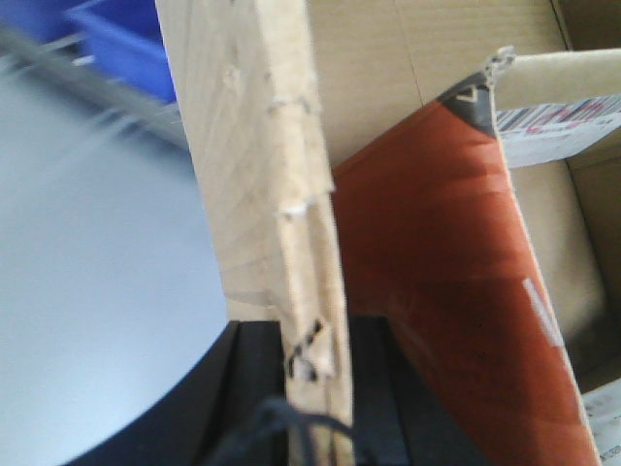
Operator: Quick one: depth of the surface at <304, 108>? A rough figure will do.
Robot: 7 centimeters, roughly.
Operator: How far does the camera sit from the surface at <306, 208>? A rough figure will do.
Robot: The camera is 7 centimeters from the surface at <306, 208>.
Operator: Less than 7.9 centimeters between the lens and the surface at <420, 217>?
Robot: no
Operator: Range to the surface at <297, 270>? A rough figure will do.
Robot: Approximately 7 centimeters.
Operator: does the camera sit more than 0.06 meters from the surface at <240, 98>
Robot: yes
